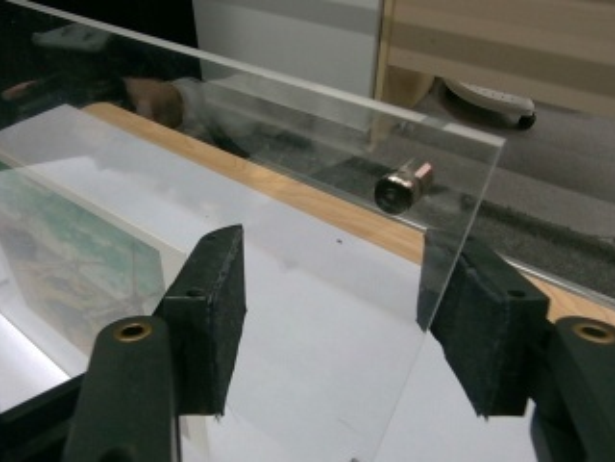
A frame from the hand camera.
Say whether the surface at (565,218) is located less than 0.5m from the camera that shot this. nope
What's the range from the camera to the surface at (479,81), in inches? 48.4in
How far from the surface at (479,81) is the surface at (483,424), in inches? 46.5in
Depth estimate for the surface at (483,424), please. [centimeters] 26.7cm
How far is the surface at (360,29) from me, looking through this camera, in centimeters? 128.9cm
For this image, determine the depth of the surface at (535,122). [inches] 66.4in
